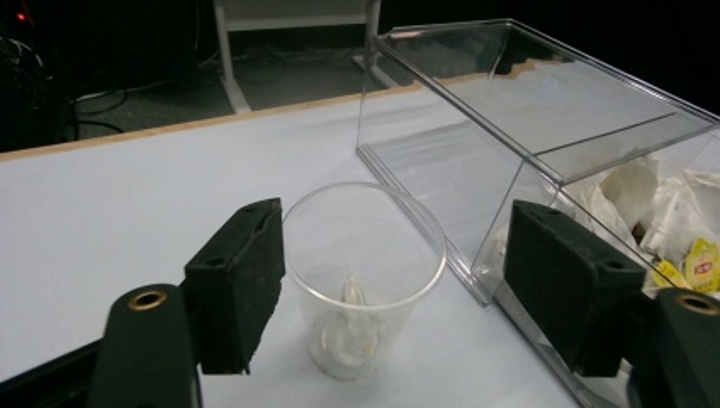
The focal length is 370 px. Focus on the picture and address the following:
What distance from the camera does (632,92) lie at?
10.39 inches

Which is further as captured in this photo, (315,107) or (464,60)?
(315,107)

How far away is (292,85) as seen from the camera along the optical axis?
70.66 inches

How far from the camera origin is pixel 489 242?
0.723 ft

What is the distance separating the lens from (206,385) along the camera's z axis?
19.6cm

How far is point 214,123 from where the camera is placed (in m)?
0.37

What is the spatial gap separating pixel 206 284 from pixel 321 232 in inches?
4.69

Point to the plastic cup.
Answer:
(364,276)

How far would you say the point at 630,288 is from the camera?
0.214ft

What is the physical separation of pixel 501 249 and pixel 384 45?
162 millimetres

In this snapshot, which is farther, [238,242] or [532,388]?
[532,388]

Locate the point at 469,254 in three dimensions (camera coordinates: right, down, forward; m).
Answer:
(0.071, 0.032, 0.241)

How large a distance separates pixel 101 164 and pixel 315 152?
18.1 centimetres

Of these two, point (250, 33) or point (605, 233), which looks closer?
point (605, 233)

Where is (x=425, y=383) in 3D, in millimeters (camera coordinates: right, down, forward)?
(37, 101, 208)

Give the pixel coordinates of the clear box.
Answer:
(542, 128)

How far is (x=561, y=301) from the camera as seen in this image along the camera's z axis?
7.6 centimetres

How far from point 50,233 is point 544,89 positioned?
40.5cm

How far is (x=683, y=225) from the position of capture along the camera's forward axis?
21.9cm
